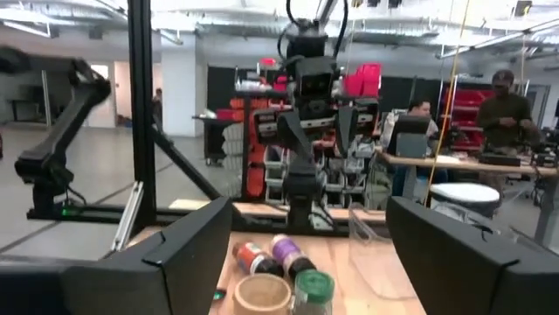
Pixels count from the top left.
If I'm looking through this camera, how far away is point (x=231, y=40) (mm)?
It's roughly 4573 millimetres from the lens.
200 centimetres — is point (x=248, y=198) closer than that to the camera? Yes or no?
No
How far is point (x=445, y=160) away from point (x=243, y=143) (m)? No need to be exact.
About 1.73 metres, straight-line.
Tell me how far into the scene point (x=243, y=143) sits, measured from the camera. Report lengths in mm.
Somewhere near 2743 millimetres.
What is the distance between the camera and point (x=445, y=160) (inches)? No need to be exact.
84 inches, roughly.
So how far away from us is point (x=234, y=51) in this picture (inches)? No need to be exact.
181 inches, roughly.
